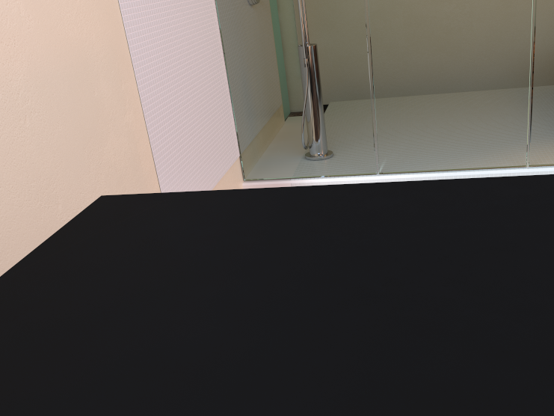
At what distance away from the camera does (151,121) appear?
2.21 metres

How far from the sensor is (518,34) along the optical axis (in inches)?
113

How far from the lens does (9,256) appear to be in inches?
55.1

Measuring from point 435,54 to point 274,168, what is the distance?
3.03 ft

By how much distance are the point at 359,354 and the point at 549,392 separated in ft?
0.53

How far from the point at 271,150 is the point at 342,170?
1.19ft

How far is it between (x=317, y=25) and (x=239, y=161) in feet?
2.48

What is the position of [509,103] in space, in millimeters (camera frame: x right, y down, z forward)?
(1030, -461, 2977)

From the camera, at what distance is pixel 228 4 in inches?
119

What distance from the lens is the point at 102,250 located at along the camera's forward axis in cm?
91

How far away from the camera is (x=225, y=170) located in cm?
303

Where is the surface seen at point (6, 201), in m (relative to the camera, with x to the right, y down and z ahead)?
(-0.58, -0.01, 1.40)

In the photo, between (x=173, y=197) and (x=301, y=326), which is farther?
(x=173, y=197)

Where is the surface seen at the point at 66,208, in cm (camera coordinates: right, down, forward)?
(-52, 0, 164)

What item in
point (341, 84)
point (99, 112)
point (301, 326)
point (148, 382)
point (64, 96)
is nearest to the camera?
point (148, 382)

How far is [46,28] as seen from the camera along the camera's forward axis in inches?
63.5

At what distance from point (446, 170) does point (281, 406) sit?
2746mm

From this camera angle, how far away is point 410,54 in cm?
297

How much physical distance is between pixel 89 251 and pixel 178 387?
0.38 m

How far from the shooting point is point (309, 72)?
121 inches

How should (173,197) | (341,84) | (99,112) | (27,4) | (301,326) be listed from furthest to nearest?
(341,84)
(99,112)
(27,4)
(173,197)
(301,326)

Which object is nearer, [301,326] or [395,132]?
[301,326]

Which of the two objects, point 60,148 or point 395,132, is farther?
point 395,132
